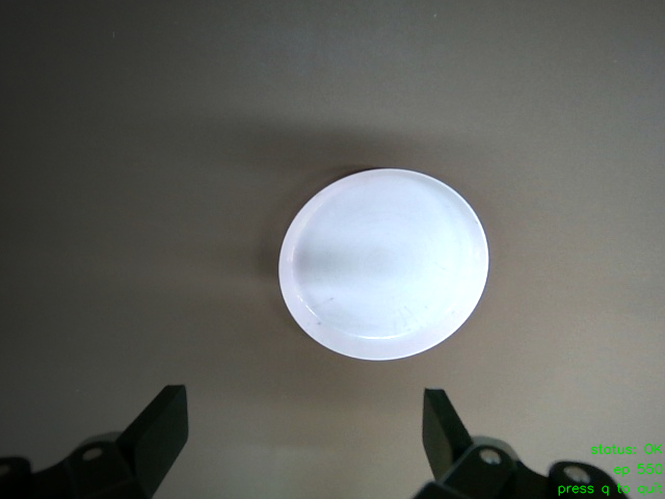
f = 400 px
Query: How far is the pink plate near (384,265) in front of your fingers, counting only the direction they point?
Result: About 209 mm.
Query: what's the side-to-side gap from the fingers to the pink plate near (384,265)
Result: 58 mm to the right.
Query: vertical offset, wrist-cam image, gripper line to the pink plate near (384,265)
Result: 22 mm up.
